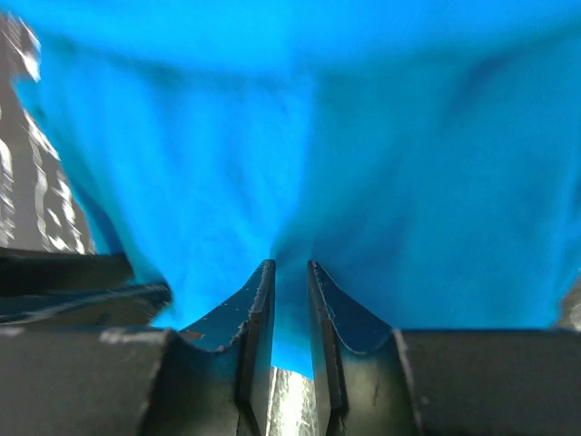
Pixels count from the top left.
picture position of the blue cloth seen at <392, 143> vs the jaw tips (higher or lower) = Higher.
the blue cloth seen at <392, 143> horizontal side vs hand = Right.
